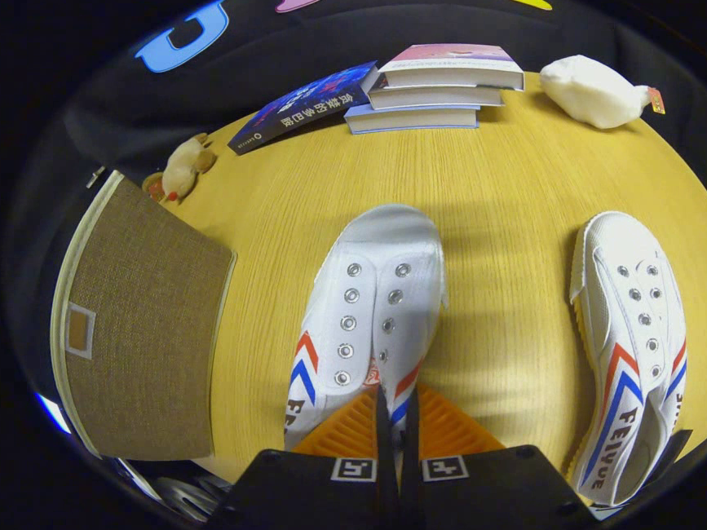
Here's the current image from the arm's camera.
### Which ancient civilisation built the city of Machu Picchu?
The Inca civilisation built Machu Picchu.

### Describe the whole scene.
A gripper with orange fingertips is over a light wooden surface, close to one of two white shoes with red and blue stripes. A brown fabric box and a small tan soft toy are on the left. Several books and a white soft object are towards the back.

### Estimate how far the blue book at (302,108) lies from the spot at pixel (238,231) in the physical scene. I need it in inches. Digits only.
8.6

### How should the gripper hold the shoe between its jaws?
Gently, without crushing the fabric.

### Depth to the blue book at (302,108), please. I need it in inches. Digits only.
12.5

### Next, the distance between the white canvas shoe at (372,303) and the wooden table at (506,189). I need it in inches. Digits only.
6.8

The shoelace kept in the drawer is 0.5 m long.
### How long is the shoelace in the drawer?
0.5 m

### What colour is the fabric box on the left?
Brown.

